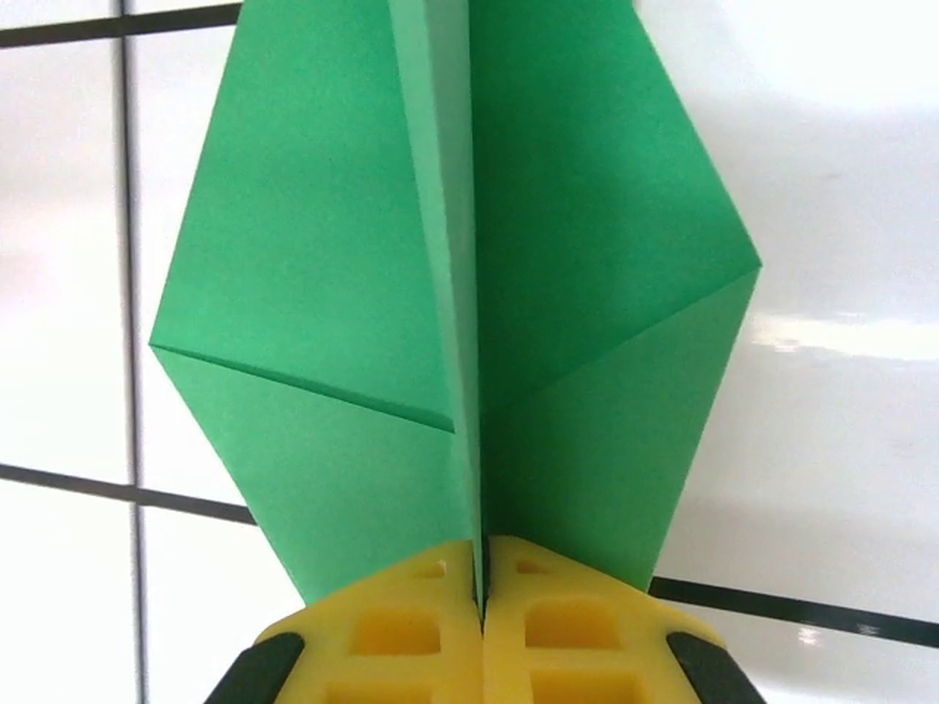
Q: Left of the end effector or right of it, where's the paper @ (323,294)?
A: Left.
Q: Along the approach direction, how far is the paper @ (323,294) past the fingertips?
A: 2.2 cm.
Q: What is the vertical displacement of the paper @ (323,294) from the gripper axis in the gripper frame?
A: Up by 3.9 cm.
